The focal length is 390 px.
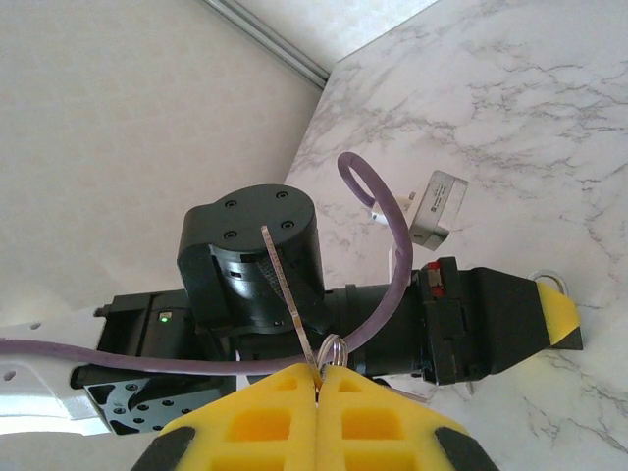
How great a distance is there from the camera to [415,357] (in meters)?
0.215

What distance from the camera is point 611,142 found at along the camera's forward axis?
27.3cm

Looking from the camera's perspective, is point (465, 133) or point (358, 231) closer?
point (465, 133)

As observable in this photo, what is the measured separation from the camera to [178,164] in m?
0.722

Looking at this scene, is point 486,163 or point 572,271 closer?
point 572,271

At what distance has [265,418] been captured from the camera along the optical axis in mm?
71

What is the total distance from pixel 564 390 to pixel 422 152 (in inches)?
11.24

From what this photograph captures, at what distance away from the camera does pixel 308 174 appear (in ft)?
2.221

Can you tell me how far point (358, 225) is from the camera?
0.488 metres

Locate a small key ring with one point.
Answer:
(332, 349)

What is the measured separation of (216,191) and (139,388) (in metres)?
0.601

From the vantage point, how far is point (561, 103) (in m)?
0.319

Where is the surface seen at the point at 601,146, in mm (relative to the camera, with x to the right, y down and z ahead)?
(209, -67, 278)

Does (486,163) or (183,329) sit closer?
(183,329)

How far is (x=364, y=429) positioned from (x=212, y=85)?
780 millimetres

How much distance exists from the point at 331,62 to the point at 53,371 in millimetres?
764

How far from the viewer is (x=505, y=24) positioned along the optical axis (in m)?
0.417

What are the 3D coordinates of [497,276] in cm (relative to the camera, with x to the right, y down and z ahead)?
(10.6, 2.2, 22.3)
